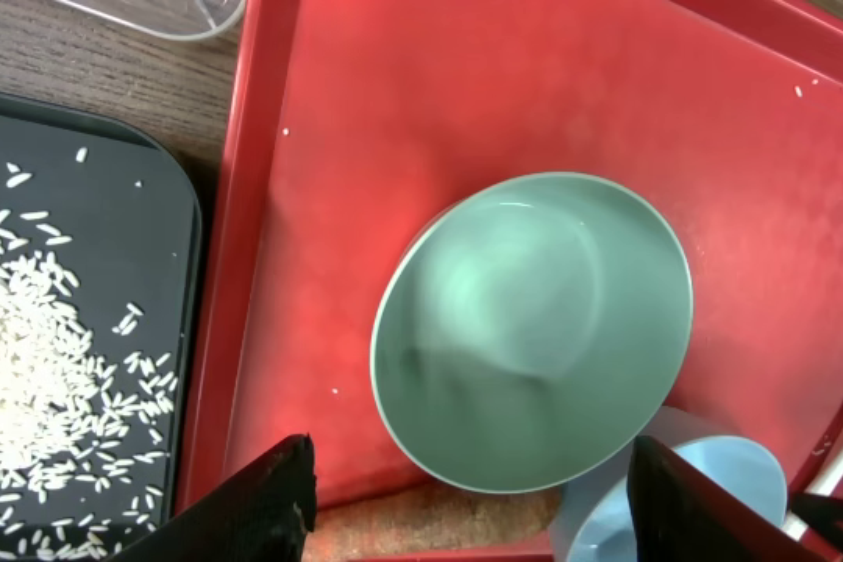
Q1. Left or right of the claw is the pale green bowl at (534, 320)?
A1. right

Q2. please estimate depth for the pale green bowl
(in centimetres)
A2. 22.2cm

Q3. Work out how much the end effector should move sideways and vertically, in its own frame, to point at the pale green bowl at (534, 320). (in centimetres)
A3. right 2.6cm, then down 4.1cm

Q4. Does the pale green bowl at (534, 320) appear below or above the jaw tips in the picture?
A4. above

